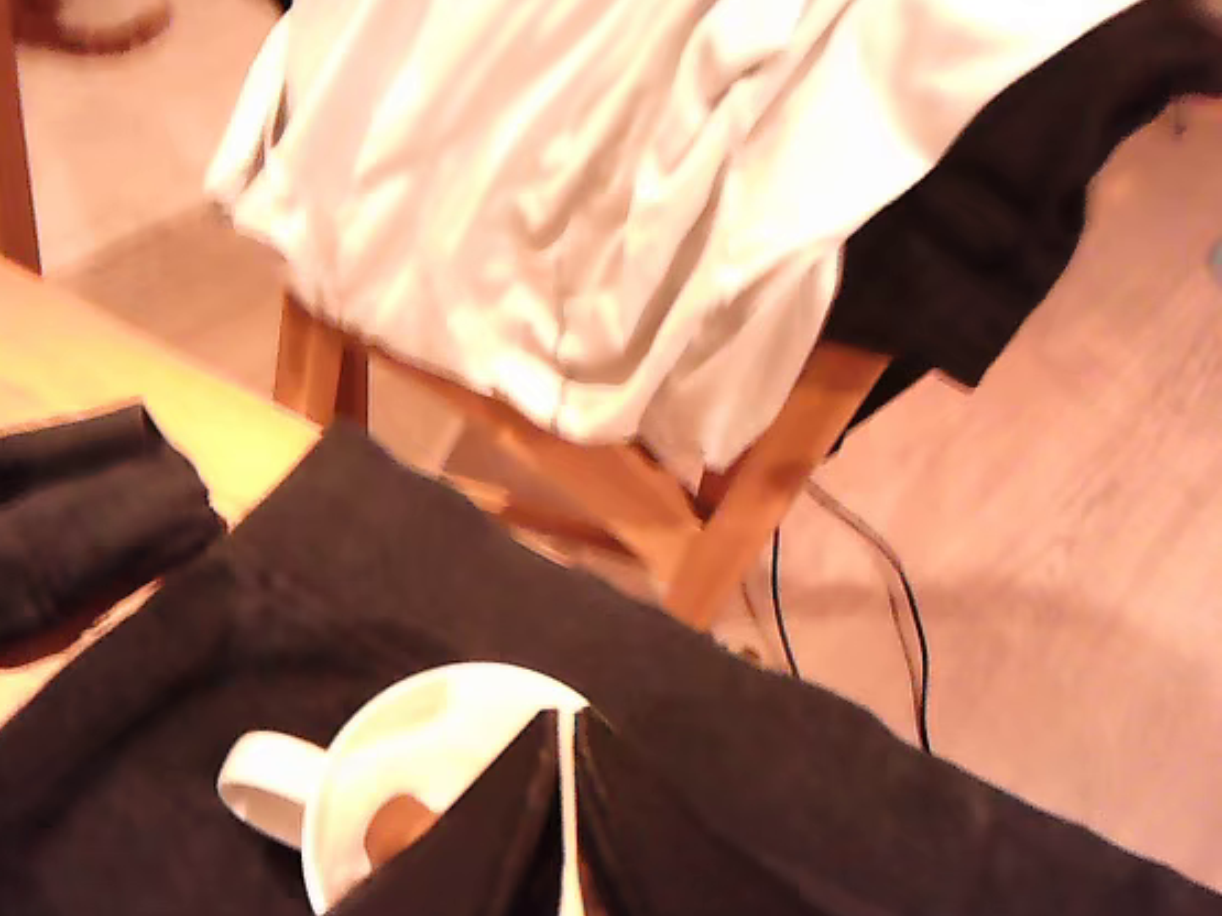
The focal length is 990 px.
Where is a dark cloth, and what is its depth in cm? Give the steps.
Pixel: (954, 263)
Endpoints: (958, 137), (1073, 252)
Size in the image = √((1073 − 958)² + (252 − 137)²) = 163 px
Physical size ≈ 5.5 cm
Distance = focal length × physical size / size in the image = 990 × 5.5 / 163 = 33.4 cm
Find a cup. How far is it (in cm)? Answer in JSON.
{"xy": [426, 736], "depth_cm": 25.6}
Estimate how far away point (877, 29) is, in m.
0.33
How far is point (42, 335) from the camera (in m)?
0.39
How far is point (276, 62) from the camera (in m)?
0.47
